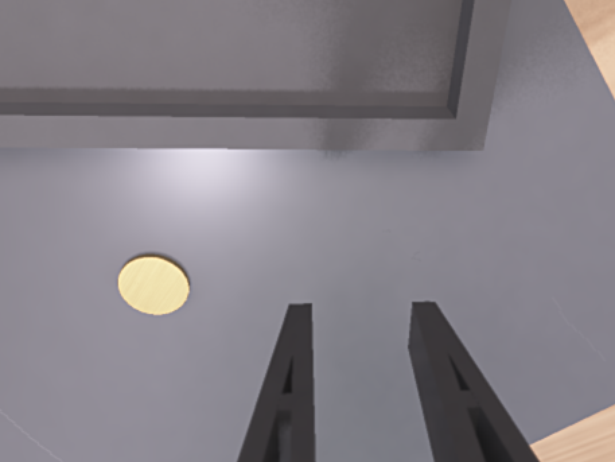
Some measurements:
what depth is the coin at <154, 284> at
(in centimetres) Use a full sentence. From where the picture was taken, the coin at <154, 284> is about 17.0 centimetres away.
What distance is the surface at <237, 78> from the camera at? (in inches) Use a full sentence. The distance between the lens and the surface at <237, 78> is 5.5 inches.
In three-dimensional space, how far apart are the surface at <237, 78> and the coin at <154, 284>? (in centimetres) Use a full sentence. The surface at <237, 78> and the coin at <154, 284> are 6.6 centimetres apart.
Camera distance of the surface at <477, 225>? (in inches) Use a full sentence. The depth of the surface at <477, 225> is 6.5 inches.
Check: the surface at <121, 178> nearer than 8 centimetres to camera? no
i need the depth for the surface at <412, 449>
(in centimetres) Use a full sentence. Along the camera's viewing axis, the surface at <412, 449> is 21.2 centimetres out.
